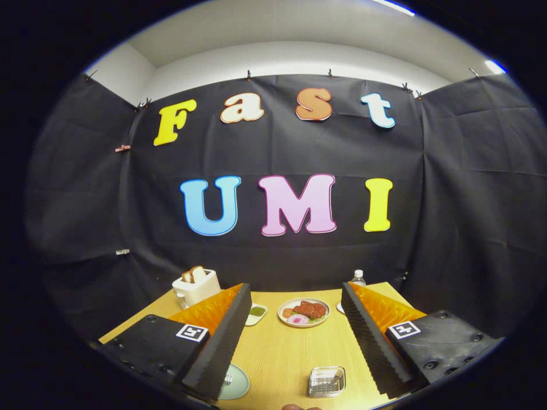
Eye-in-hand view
Operator: Depth of the point at (201, 91) from the viewer?
Robot: Approximately 921 millimetres.
Operator: Can you measure the light wooden table at pixel (286, 347) to the white cap at pixel (359, 273)?
Robot: Approximately 392 millimetres.
Operator: Please tell me whether the light wooden table at pixel (286, 347) or the white cap at pixel (359, 273) is farther from the camera.
Robot: The white cap.
Operator: Can you see whether the point at (346, 220) or the white toaster at pixel (196, 287) is farther from the camera?
Robot: The point at (346, 220).
